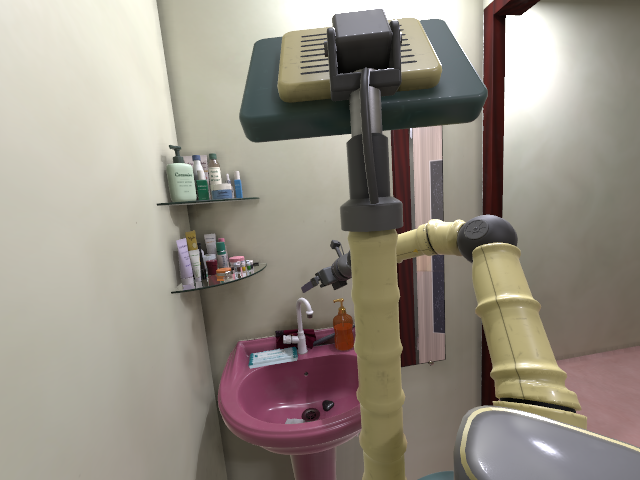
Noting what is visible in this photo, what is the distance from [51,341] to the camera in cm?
36.9

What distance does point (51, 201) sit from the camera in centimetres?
39.2

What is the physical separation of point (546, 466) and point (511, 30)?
2508 millimetres

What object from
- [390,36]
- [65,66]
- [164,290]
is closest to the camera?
[390,36]

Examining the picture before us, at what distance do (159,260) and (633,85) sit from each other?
3.211 m

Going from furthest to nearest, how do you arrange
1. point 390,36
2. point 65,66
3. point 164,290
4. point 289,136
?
point 164,290, point 65,66, point 289,136, point 390,36

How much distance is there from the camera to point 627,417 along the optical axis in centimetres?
167.4

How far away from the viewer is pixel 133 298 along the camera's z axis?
57.6cm

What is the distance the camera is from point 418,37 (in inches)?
12.18

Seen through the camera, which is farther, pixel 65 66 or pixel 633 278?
pixel 633 278

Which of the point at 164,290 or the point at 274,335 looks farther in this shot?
the point at 274,335

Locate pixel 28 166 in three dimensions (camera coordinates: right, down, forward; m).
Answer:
(-0.378, -0.095, 0.361)

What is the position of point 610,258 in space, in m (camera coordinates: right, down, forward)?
(2.292, 0.146, 2.196)

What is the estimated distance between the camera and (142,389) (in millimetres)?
576

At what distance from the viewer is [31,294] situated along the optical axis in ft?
1.138

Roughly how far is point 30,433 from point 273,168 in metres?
0.846

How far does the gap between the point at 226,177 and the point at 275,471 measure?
1208 mm

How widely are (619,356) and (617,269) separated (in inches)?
27.73

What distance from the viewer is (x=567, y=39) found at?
1.897 metres

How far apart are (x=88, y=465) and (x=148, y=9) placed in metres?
1.090

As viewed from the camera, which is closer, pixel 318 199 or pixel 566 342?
pixel 318 199

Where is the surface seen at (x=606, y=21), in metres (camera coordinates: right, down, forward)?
(1.979, -1.509, 1.922)

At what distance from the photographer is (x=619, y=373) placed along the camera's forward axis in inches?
80.69
